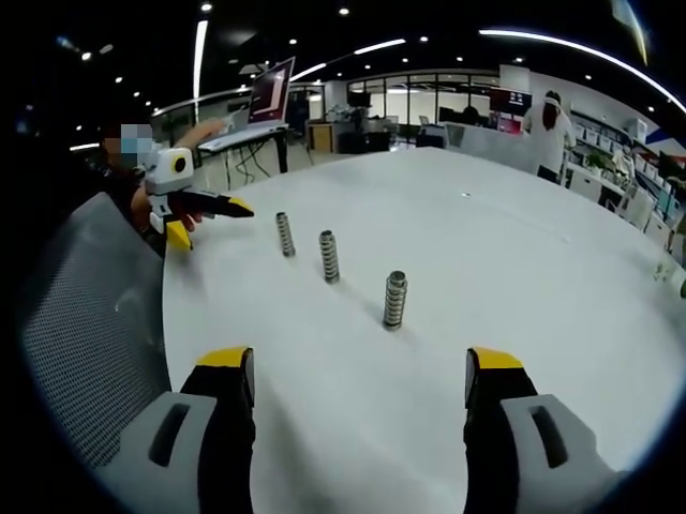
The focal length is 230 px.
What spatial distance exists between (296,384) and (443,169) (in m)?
0.721

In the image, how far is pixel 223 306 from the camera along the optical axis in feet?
0.715

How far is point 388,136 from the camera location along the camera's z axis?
459.1cm

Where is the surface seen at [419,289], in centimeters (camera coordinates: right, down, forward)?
(7.2, 3.7, 22.8)

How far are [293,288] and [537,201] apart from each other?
2.099ft

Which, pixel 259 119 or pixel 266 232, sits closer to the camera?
pixel 266 232

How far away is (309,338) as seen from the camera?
185 millimetres

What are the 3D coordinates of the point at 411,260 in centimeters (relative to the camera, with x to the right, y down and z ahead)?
(7.3, 0.8, 27.1)

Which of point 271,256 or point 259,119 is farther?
point 259,119

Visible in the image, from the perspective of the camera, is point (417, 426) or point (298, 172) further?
point (298, 172)

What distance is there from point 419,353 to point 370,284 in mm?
96

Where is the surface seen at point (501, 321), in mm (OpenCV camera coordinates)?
(146, 66, 179)

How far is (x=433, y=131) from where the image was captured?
364.7 centimetres

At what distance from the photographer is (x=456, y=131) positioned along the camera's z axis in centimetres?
217.7

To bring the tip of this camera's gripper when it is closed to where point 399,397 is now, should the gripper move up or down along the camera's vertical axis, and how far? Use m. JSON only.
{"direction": "down", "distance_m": 0.041}

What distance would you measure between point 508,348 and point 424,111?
6059 mm

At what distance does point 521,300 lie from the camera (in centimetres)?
19.7

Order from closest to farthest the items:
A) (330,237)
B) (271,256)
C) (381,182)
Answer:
(330,237)
(271,256)
(381,182)

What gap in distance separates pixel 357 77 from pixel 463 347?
723.1 centimetres

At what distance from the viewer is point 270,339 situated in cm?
18.4

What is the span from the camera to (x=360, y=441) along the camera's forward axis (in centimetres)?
11.0

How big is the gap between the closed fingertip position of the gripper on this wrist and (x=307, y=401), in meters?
0.058

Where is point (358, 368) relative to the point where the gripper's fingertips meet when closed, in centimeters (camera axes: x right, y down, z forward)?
(0.2, 2.7, 3.4)

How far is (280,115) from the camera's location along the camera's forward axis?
1.988ft

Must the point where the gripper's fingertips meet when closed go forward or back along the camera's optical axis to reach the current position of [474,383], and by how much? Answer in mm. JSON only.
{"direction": "back", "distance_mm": 60}

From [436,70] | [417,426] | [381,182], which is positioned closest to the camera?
[417,426]

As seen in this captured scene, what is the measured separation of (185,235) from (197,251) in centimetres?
14.1
